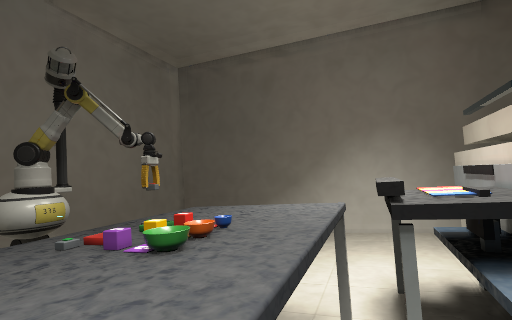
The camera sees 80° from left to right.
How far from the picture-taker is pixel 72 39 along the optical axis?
161.32 inches

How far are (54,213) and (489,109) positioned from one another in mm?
5273

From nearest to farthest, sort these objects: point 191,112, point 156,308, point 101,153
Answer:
point 156,308 → point 101,153 → point 191,112

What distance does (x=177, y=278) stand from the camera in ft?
2.271

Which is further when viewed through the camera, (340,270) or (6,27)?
(6,27)

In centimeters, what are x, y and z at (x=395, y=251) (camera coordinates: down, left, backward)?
(74.4, -113.5, -247.4)

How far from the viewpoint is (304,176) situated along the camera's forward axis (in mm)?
5272

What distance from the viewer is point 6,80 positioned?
330.2 centimetres

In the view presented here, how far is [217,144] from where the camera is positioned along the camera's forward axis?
5896 millimetres

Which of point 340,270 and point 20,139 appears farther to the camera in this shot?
point 20,139

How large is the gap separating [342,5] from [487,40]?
7.081 feet

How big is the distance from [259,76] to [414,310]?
4698 millimetres

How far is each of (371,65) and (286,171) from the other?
2235mm

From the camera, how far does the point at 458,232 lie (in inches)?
93.30

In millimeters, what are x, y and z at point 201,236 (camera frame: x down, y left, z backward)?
(289, 206, -1147)

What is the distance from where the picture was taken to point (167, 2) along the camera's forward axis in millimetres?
3959

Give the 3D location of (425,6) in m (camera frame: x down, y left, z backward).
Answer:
(-2.263, -2.499, -4.485)

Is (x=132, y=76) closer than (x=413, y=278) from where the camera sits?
No

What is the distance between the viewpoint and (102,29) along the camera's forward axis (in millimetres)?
4588

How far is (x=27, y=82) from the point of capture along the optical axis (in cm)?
350.6

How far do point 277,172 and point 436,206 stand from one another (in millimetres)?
3936

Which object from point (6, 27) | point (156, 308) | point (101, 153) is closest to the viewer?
point (156, 308)

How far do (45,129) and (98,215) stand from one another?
3.112m
